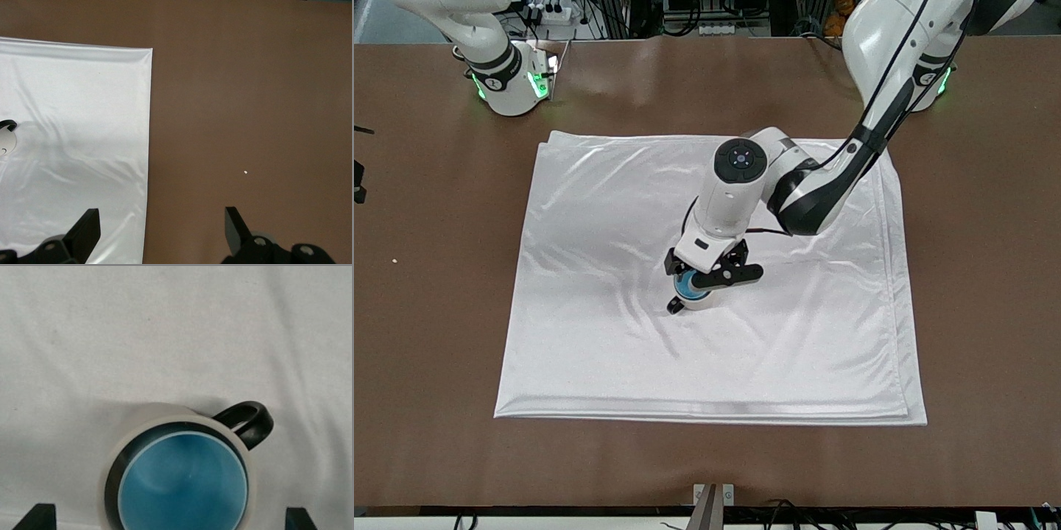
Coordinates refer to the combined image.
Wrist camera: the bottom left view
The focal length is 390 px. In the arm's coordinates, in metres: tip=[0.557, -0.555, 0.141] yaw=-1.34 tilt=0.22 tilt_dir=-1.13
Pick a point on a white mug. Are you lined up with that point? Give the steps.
White mug: at (119, 527)
Spot straight below the gripper: (146, 454)
Error right in the picture ≈ -0.021 m
Error up in the picture ≈ -0.025 m
Picture right, in the arm's axes = (cos(yaw), sin(yaw)) = (cos(-1.34), sin(-1.34)) = (0.229, -0.973)
Picture up, in the arm's axes = (-sin(yaw), cos(yaw)) = (0.973, 0.229)
Move = error right · picture right + error up · picture up = -0.021 · (0.229, -0.973) + (-0.025) · (0.973, 0.229) = (-0.029, 0.015) m
Target = tip + move = (0.557, -0.555) + (-0.029, 0.015) = (0.528, -0.540) m
Length of the move = √((-0.029)² + 0.015²) = 0.033 m
Lined up (within 0.02 m)? 0.033 ≥ 0.02, so no
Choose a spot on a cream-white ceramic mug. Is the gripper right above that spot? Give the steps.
Cream-white ceramic mug: at (134, 431)
Spot straight below the gripper: (146, 454)
Error right in the picture ≈ -0.011 m
Error up in the picture ≈ 0.030 m
Picture right, in the arm's axes = (cos(yaw), sin(yaw)) = (cos(-1.34), sin(-1.34)) = (0.229, -0.973)
Picture up, in the arm's axes = (-sin(yaw), cos(yaw)) = (0.973, 0.229)
Move = error right · picture right + error up · picture up = -0.011 · (0.229, -0.973) + 0.030 · (0.973, 0.229) = (0.027, 0.018) m
Target = tip + move = (0.557, -0.555) + (0.027, 0.018) = (0.584, -0.537) m
Length of the move = √(0.027² + 0.018²) = 0.032 m
Lined up (within 0.02 m)? 0.032 ≥ 0.02, so no
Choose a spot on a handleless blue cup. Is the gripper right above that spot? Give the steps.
Handleless blue cup: at (184, 497)
Spot straight below the gripper: (146, 454)
Error right in the picture ≈ 0.025 m
Error up in the picture ≈ -0.032 m
Picture right, in the arm's axes = (cos(yaw), sin(yaw)) = (cos(-1.34), sin(-1.34)) = (0.229, -0.973)
Picture up, in the arm's axes = (-sin(yaw), cos(yaw)) = (0.973, 0.229)
Move = error right · picture right + error up · picture up = 0.025 · (0.229, -0.973) + (-0.032) · (0.973, 0.229) = (-0.025, -0.032) m
Target = tip + move = (0.557, -0.555) + (-0.025, -0.032) = (0.532, -0.587) m
Length of the move = √((-0.025)² + (-0.032)²) = 0.041 m
Lined up (within 0.02 m)? 0.041 ≥ 0.02, so no
